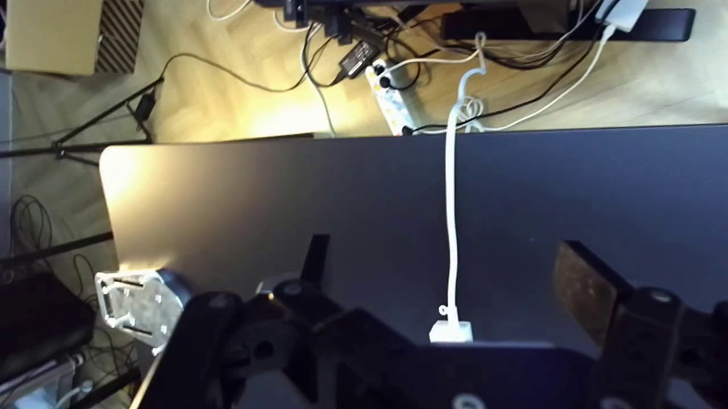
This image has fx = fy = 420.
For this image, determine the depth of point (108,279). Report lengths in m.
0.932m.
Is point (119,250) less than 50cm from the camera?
Nope.
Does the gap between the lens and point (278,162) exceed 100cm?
Nope.
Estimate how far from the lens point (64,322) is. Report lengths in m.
1.982m.
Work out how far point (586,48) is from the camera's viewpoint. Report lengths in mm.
1107mm.
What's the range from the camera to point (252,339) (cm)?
11.1cm.
